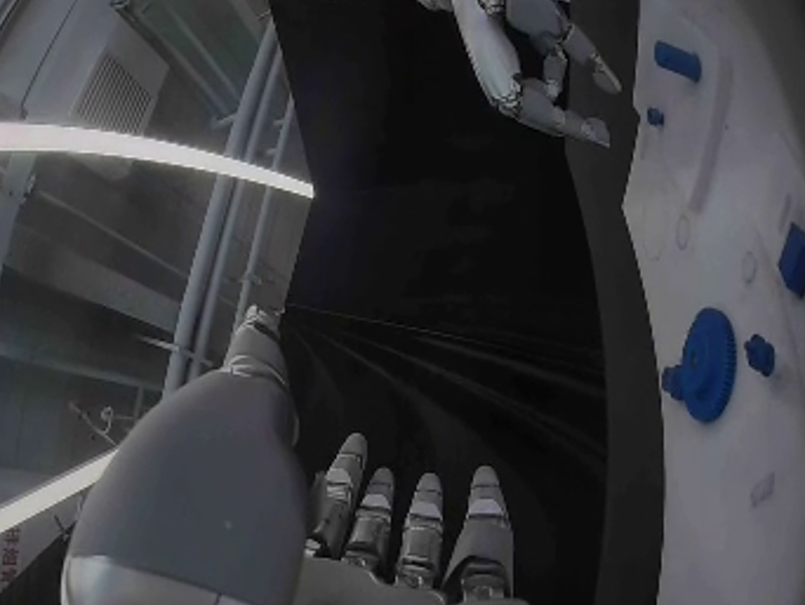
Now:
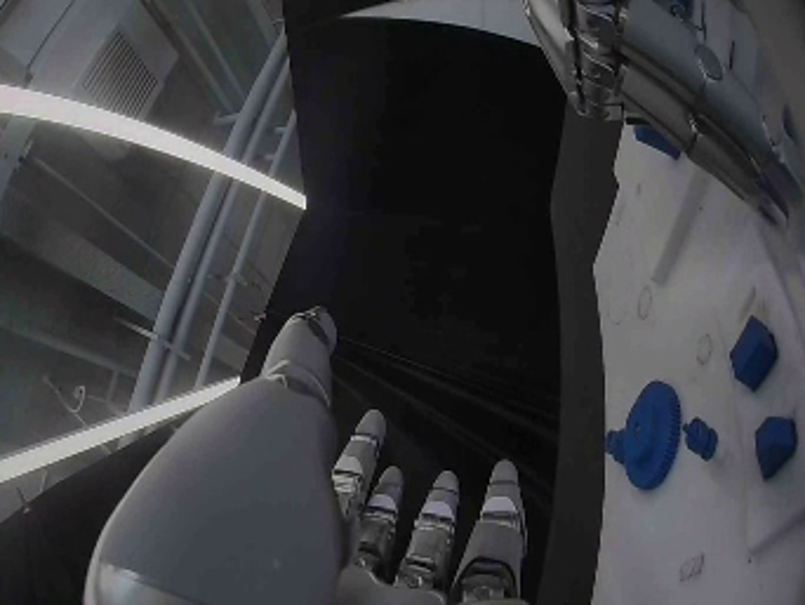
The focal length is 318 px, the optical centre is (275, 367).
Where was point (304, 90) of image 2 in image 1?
[300, 78]
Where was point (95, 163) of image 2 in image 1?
[99, 186]
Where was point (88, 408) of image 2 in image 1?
[116, 428]
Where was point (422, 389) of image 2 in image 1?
[451, 360]
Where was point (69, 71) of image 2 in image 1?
[63, 101]
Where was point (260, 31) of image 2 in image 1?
[246, 29]
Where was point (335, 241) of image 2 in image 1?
[347, 224]
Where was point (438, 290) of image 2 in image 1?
[457, 257]
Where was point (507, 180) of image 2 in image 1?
[514, 134]
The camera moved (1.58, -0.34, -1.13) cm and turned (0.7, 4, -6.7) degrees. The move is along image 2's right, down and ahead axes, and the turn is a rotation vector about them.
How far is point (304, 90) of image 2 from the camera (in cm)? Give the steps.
In image 1: (300, 78)
Lens distortion: too large to triangulate
Depth ≈ 121.5 cm
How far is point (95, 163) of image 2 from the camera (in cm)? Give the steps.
In image 1: (99, 186)
Lens distortion: too large to triangulate
Depth ≈ 197.3 cm
